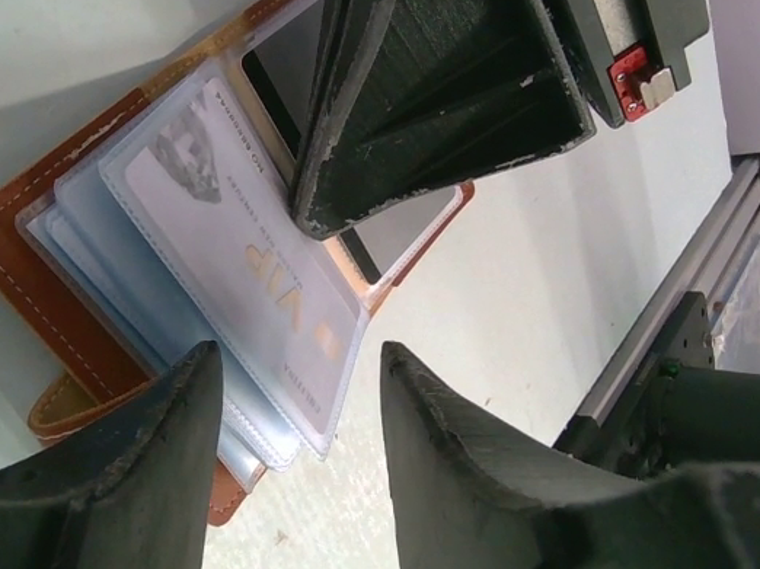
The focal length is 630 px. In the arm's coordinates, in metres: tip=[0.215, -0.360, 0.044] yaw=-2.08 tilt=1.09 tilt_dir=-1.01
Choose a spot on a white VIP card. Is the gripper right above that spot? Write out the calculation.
White VIP card: at (197, 186)
Spot straight below the gripper: (261, 350)
Error right in the picture ≈ -0.015 m
Error up in the picture ≈ 0.041 m
Picture right, in the arm's axes = (cos(yaw), sin(yaw)) = (cos(-2.08), sin(-2.08)) = (-0.487, -0.873)
Picture up, in the arm's axes = (-sin(yaw), cos(yaw)) = (0.873, -0.487)
Move = error right * picture right + error up * picture up = -0.015 * (-0.487, -0.873) + 0.041 * (0.873, -0.487) = (0.043, -0.007) m
Target = tip + move = (0.215, -0.360) + (0.043, -0.007) = (0.258, -0.367) m
Distance to move = sqrt(0.043^2 + (-0.007)^2) = 0.044 m
Lined up (within 0.02 m)? 0.044 >= 0.02, so no
